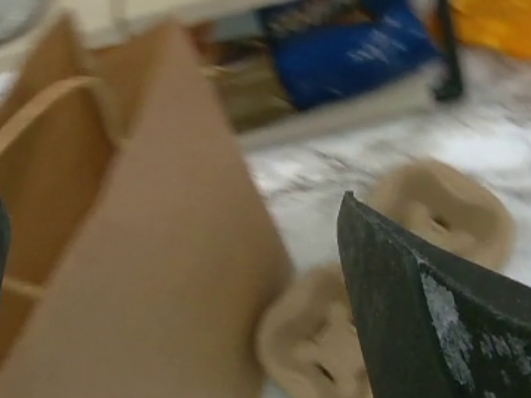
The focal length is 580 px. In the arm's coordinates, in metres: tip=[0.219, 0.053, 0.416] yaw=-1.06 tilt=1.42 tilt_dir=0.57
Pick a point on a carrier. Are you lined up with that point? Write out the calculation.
Carrier: pixel (312, 352)
Spot straight below the gripper: (347, 393)
Gap right in the picture ~ -0.025 m
Gap up in the picture ~ 0.033 m
Picture right, in the arm's axes = (cos(yaw), sin(yaw)) = (cos(-1.06), sin(-1.06)) = (0.489, -0.872)
Picture up, in the arm's axes = (-sin(yaw), cos(yaw)) = (0.872, 0.489)
Move = gap right * picture right + gap up * picture up = -0.025 * (0.489, -0.872) + 0.033 * (0.872, 0.489) = (0.017, 0.038) m
Target = tip + move = (0.219, 0.053) + (0.017, 0.038) = (0.236, 0.091) m
Length of the move = sqrt(0.017**2 + 0.038**2) = 0.042 m
Lined up (within 0.02 m)? 0.042 >= 0.02, so no
